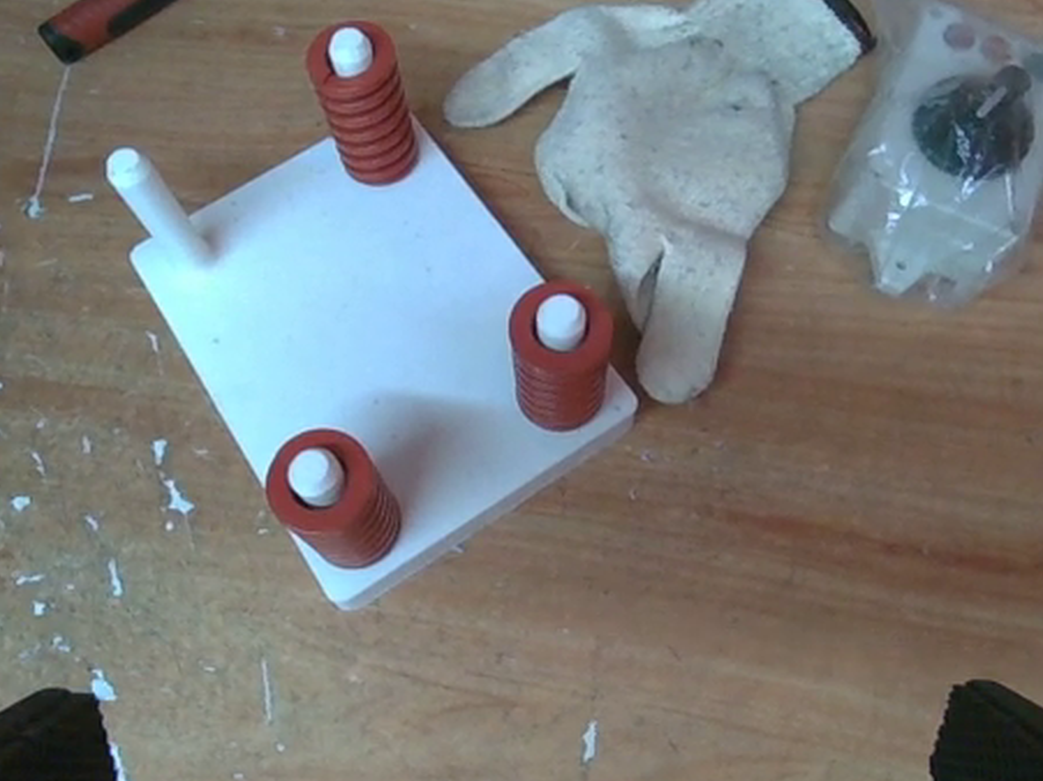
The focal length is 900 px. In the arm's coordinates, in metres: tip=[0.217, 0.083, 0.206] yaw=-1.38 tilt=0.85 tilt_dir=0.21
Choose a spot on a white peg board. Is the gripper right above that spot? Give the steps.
White peg board: pixel (361, 310)
Spot straight below the gripper: (546, 762)
Offset right in the image ≈ -0.064 m
Offset up in the image ≈ 0.149 m
Image right, in the arm's axes = (cos(yaw), sin(yaw)) = (cos(-1.38), sin(-1.38)) = (0.190, -0.982)
Image up, in the arm's axes = (-sin(yaw), cos(yaw)) = (0.982, 0.190)
Move = offset right * image right + offset up * image up = -0.064 * (0.190, -0.982) + 0.149 * (0.982, 0.190) = (0.134, 0.091) m
Goal = tip + move = (0.217, 0.083) + (0.134, 0.091) = (0.351, 0.174) m
Distance to move = sqrt(0.134^2 + 0.091^2) = 0.162 m
Lined up (within 0.02 m)? 0.162 >= 0.02, so no
